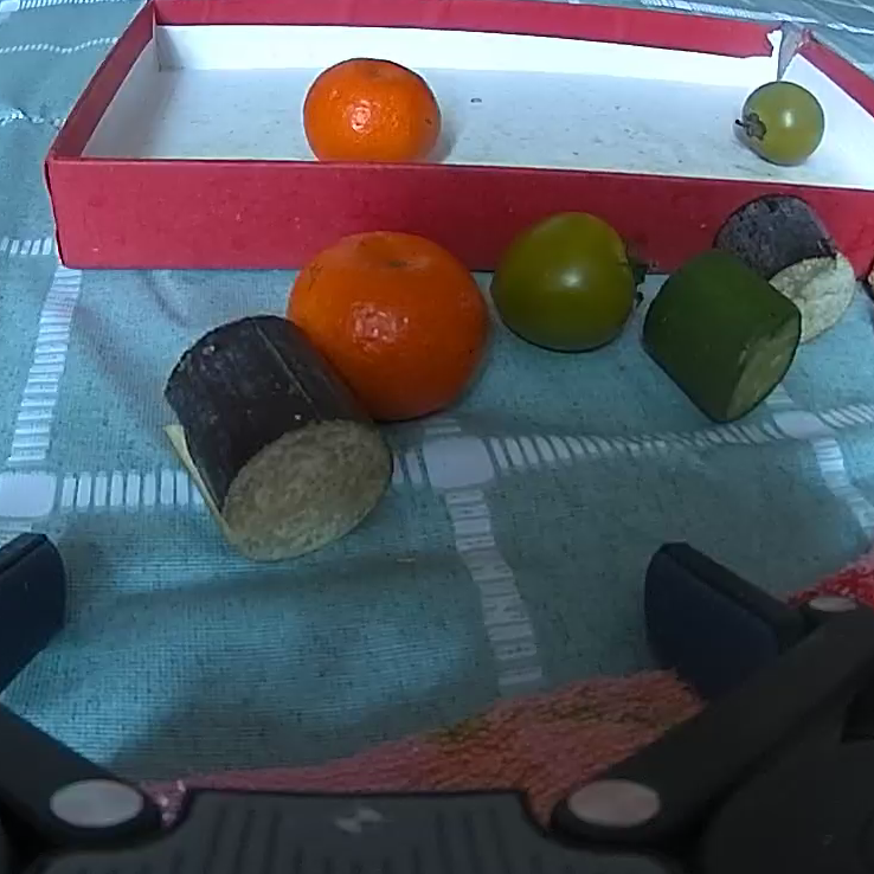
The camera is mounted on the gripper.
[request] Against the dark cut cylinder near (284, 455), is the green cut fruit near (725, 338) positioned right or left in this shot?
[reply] Right
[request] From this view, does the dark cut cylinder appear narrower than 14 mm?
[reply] No
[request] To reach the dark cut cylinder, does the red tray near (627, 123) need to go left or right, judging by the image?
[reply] Left
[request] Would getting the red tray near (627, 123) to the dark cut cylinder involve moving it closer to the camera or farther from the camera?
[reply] Closer
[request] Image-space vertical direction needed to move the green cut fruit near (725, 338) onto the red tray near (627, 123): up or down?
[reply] Up
